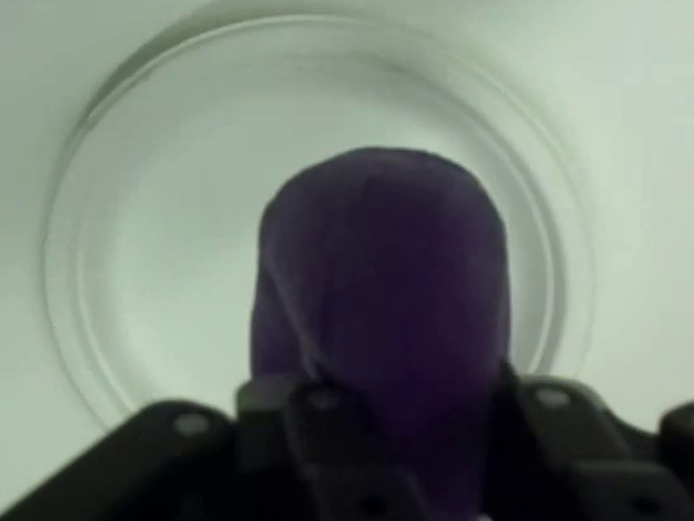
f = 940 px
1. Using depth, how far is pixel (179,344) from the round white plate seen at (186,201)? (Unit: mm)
54 mm
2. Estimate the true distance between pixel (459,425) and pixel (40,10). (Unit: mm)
214 mm
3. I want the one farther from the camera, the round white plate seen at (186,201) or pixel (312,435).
The round white plate seen at (186,201)
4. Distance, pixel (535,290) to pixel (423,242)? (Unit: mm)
176 mm
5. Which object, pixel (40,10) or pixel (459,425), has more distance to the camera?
Pixel (40,10)
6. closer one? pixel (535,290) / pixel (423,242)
Pixel (423,242)
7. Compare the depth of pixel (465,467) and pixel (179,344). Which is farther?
Pixel (179,344)
